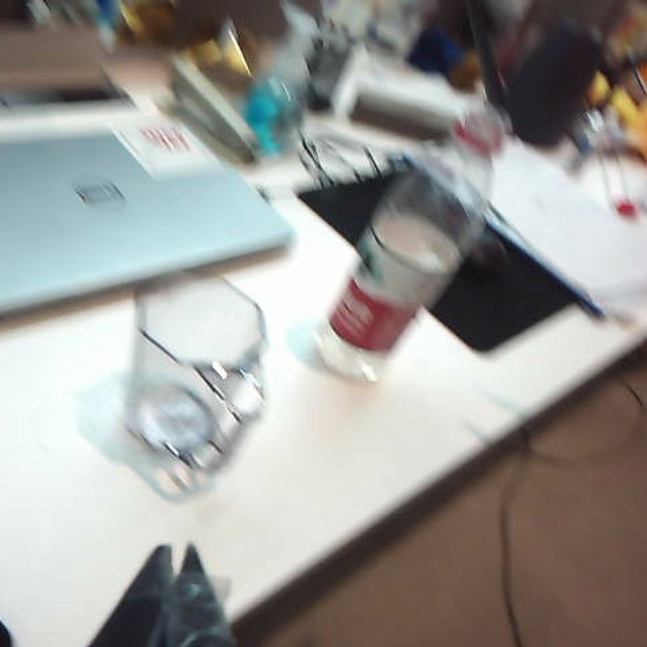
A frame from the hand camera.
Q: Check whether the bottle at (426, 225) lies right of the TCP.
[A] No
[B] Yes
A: B
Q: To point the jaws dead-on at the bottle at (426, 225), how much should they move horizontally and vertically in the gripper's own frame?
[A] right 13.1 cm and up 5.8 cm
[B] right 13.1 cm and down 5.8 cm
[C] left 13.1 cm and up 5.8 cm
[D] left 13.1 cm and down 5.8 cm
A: B
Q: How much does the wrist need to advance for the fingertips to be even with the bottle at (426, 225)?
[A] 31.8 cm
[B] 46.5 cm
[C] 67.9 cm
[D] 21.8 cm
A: A
